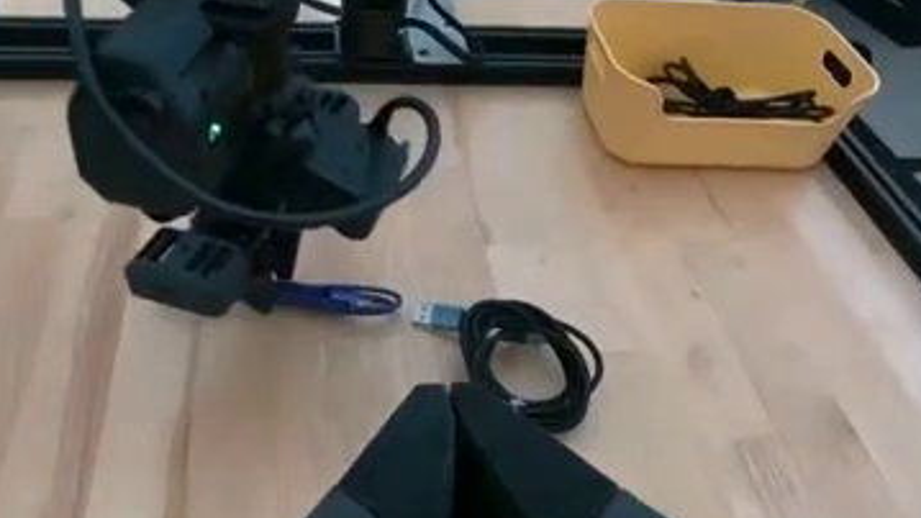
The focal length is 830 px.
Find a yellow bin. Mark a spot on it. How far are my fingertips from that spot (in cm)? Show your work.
Where the fingertips would meet: at (442, 413), depth ~ 10.9 cm
Yellow bin: at (765, 50), depth ~ 68.9 cm
Forward = object depth - fingertip depth = 68.9 - 10.9 = 58.0 cm
Right of the fingertips ~ 32.7 cm
Down from the fingertips ~ -20.4 cm
Straight-line distance = sqrt(forward**2 + right**2 + down**2) = sqrt(58.0**2 + 32.7**2 + (-20.4)**2) = 69.6 cm
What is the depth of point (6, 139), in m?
0.621
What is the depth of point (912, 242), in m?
0.570
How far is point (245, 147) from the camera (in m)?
0.393
